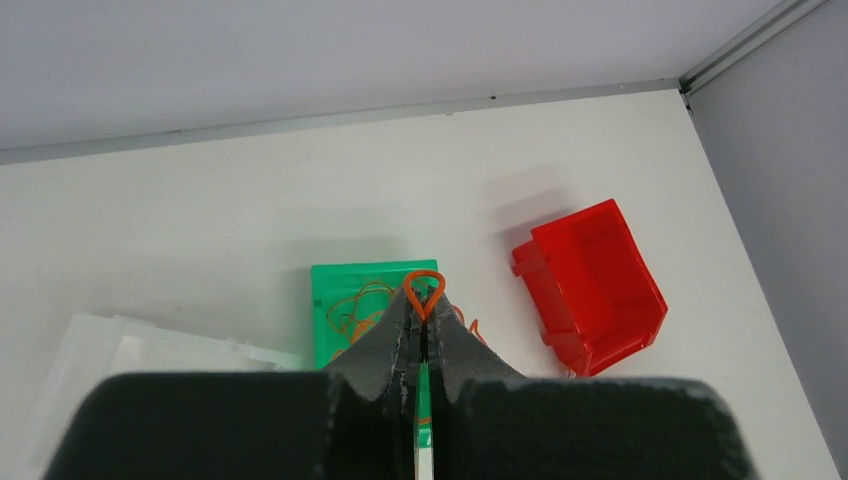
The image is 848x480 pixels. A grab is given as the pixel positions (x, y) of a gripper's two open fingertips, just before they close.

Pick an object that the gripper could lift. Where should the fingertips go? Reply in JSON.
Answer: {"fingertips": [[525, 298], [574, 300]]}

